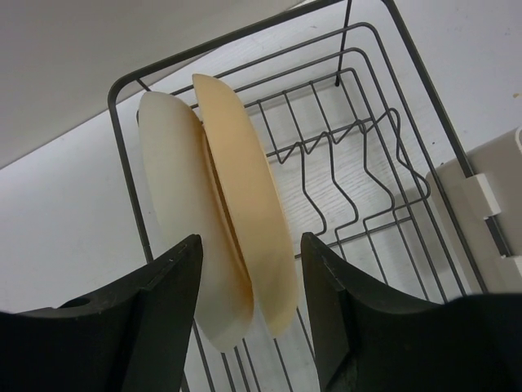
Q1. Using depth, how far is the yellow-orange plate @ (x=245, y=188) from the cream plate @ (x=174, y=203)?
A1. Estimated: 3.5 centimeters.

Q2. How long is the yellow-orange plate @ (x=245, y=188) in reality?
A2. It's about 14.7 centimeters long.

